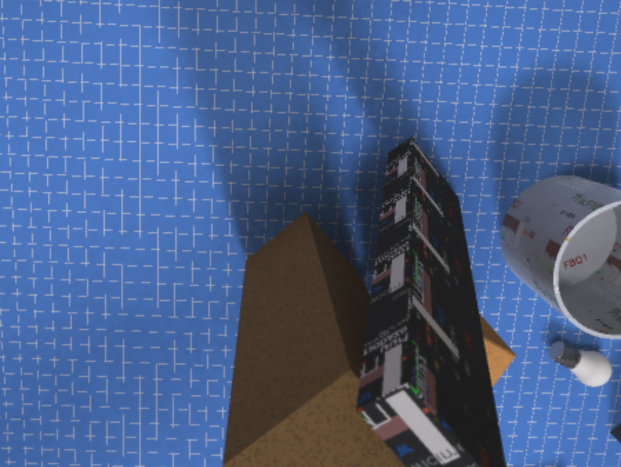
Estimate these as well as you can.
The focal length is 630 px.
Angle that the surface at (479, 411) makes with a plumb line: 16 deg
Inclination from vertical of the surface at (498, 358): 89 deg
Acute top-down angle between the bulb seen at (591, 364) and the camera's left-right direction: 28 deg
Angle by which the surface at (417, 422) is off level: 16 deg
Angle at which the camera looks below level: 75 deg
